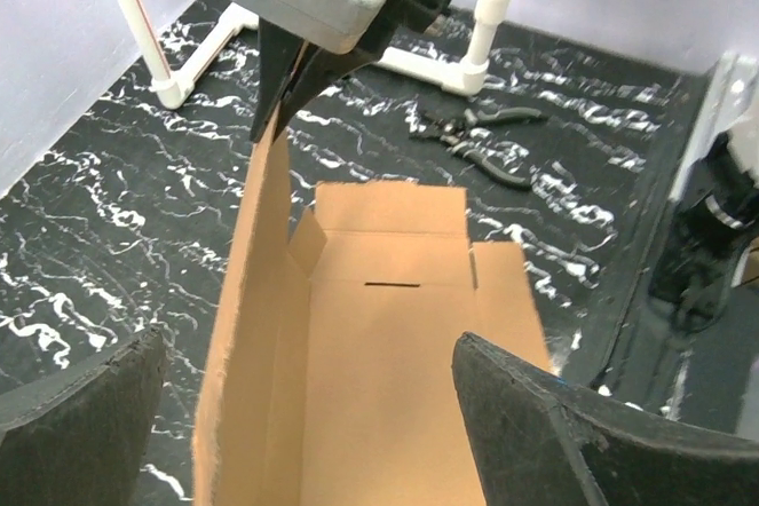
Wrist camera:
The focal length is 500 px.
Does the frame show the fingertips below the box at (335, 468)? no
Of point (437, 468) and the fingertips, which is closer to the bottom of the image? point (437, 468)
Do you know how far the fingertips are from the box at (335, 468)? 35 centimetres
